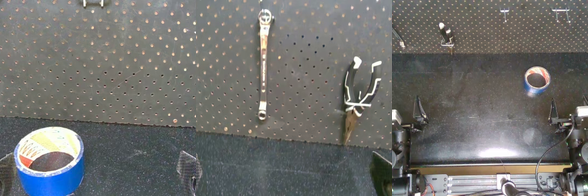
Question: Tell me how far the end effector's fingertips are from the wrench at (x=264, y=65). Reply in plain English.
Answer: 0.239 metres in a straight line.

